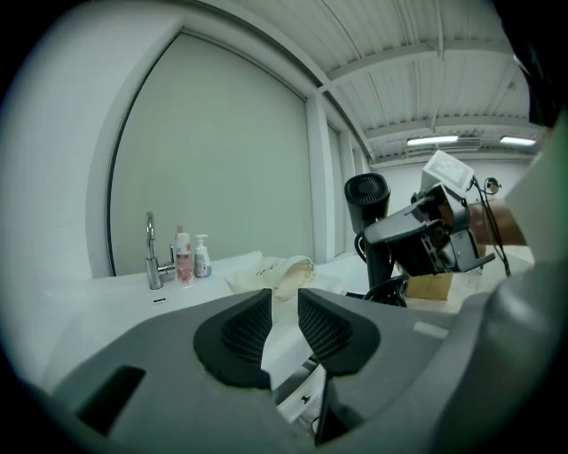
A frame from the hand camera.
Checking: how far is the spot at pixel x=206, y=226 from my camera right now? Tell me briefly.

Looks like 65.4cm.

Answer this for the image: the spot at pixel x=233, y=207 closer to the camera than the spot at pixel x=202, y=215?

no

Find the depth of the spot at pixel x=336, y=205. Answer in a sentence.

Its depth is about 189.1cm.

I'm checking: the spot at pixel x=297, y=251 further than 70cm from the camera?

yes

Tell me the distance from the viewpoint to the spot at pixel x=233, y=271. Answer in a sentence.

The camera is 57.5cm from the spot at pixel x=233, y=271.

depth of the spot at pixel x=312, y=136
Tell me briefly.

Approximately 137.8cm.

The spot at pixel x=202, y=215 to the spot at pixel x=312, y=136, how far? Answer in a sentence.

The distance is about 144.2cm.

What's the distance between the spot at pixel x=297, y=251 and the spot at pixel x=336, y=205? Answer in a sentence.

I get 108.2cm.

